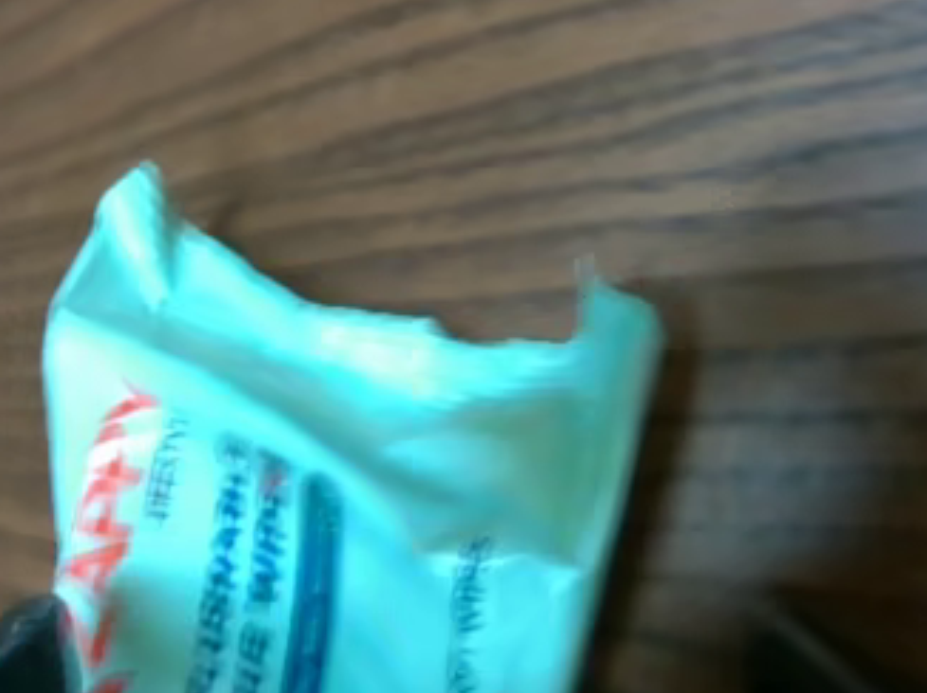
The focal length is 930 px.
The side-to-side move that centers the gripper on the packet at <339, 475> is 0.3 inches left.
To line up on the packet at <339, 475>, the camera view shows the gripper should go up.
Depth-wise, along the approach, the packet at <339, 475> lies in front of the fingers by 0.5 inches.
